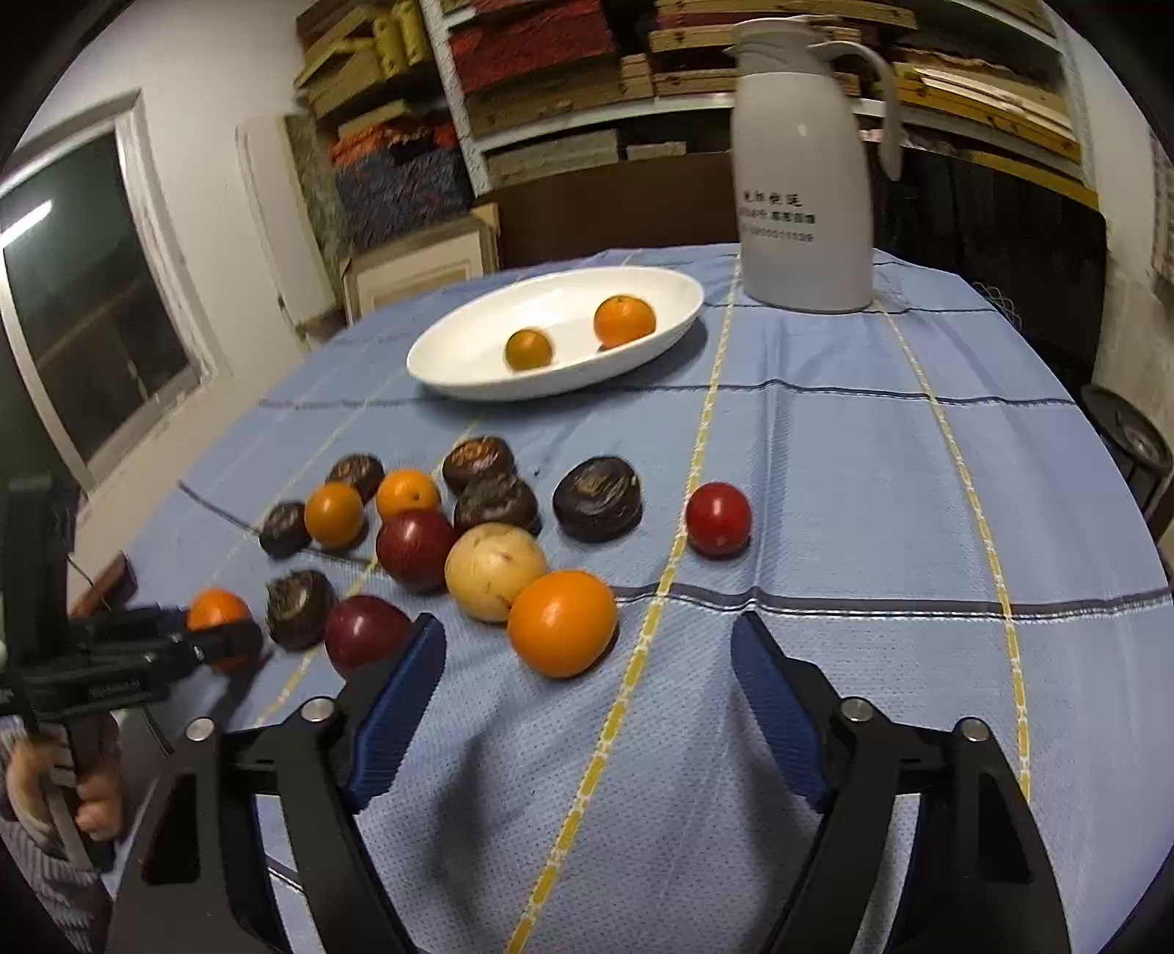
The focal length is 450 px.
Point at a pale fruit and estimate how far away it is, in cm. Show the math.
Pixel: (495, 561)
Edges: (460, 608), (523, 530)
Span in the image = √((523 − 460)² + (608 − 530)²) = 100 px
Real span ≈ 4.0 cm
Depth = focal length × real span ÷ span in the image = 450 × 4.0 ÷ 100 = 18.0 cm
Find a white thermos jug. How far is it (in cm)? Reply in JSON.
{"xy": [803, 169], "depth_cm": 27.2}
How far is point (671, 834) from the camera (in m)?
0.11
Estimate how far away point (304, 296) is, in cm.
122.3
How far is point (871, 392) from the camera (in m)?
0.25
